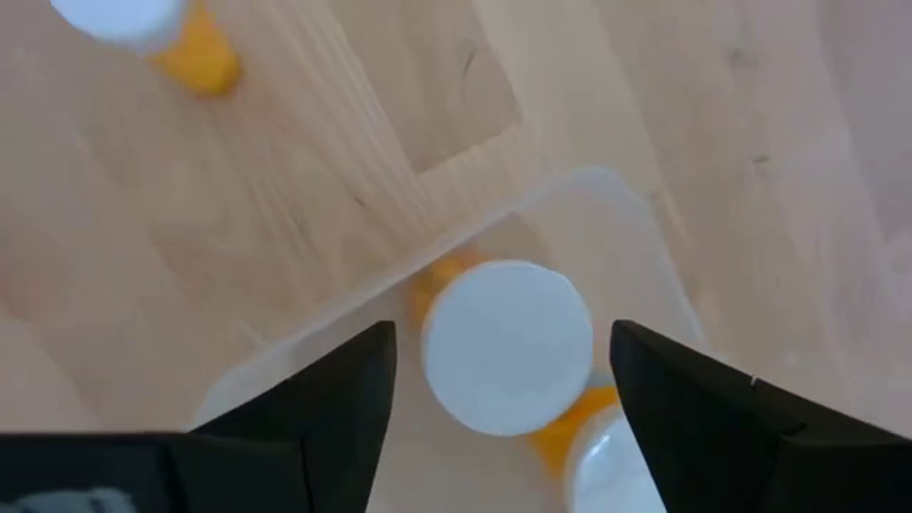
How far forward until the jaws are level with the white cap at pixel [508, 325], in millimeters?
About 7 mm along the axis.
